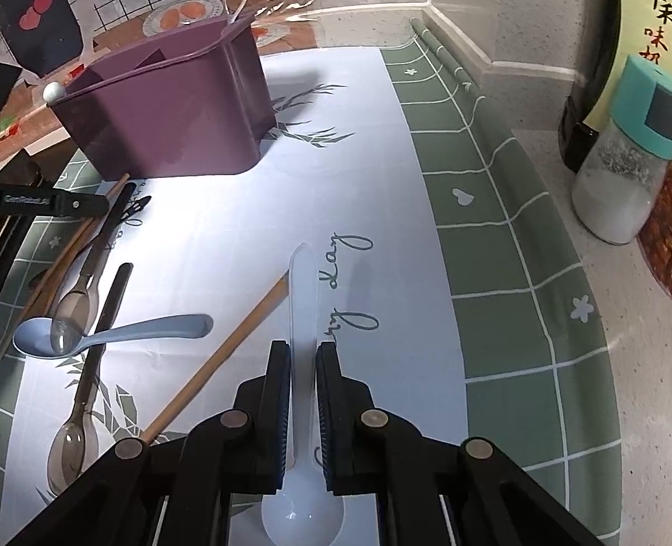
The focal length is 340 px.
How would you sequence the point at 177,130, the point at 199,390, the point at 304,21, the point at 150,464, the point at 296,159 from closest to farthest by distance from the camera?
the point at 150,464, the point at 199,390, the point at 177,130, the point at 296,159, the point at 304,21

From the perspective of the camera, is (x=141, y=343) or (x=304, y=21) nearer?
(x=141, y=343)

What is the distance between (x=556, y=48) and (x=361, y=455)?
30.8 centimetres

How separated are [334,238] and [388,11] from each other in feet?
1.063

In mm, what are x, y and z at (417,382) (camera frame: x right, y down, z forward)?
(39, 51, 153)

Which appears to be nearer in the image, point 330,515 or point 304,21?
point 330,515

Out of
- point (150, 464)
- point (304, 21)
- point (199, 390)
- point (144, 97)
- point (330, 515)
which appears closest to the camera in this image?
point (150, 464)

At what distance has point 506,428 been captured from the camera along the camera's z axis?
13.3cm

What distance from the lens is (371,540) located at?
11.6 cm

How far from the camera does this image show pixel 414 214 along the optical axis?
20.9 centimetres

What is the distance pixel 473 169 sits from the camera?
223mm

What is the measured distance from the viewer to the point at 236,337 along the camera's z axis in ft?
0.579

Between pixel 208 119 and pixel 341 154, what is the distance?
10.1cm

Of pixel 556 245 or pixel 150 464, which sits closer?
pixel 150 464

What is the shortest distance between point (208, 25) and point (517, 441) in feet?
1.103

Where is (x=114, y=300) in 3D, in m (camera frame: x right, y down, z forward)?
(-0.149, 0.020, 0.197)

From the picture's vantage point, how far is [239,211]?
0.229 meters

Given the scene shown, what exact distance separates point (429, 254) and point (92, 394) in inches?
8.71

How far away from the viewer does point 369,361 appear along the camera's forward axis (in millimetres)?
162

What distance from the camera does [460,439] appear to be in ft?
0.443

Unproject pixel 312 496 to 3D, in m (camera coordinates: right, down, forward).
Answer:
(-0.007, 0.084, 0.109)

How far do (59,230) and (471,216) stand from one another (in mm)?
352

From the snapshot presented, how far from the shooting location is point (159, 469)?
0.060 m
